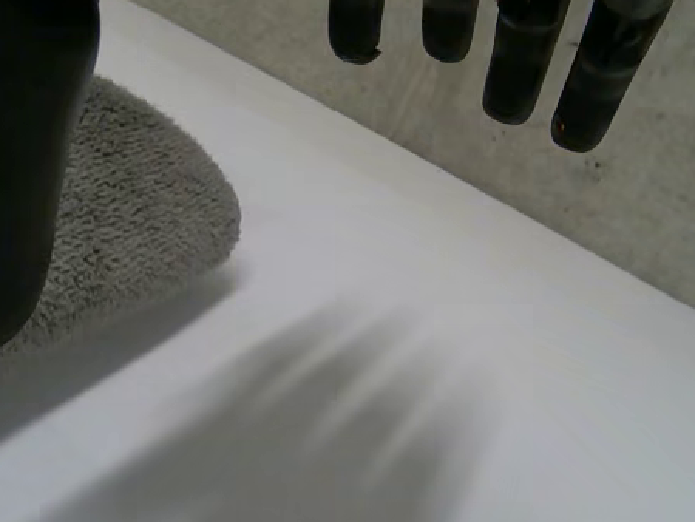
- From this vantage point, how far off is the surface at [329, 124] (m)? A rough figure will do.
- Close to 0.66 meters.
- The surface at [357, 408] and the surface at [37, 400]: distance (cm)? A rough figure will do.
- It comes to 15 centimeters.
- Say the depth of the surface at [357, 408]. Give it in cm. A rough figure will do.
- The depth is 32 centimeters.
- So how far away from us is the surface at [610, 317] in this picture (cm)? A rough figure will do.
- It's roughly 50 centimeters from the lens.
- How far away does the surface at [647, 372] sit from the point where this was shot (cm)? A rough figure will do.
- 44 centimeters.
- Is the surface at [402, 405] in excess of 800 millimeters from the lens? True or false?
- false
